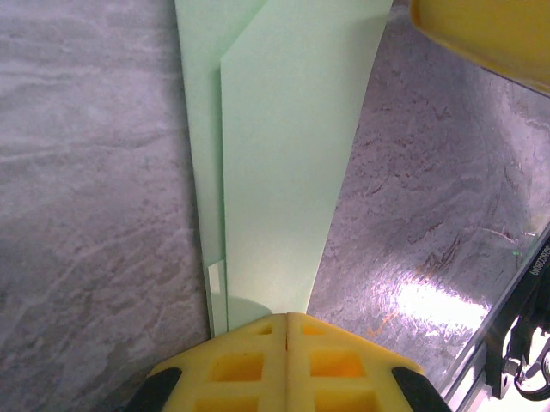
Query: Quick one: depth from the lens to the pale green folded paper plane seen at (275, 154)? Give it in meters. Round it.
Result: 0.08
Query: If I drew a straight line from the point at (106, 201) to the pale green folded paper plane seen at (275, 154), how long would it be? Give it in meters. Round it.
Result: 0.04
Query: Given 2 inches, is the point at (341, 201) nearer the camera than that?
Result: No.
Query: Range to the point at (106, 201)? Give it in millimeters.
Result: 60
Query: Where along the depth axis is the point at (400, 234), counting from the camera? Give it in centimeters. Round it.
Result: 13
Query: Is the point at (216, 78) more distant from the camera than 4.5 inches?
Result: No.
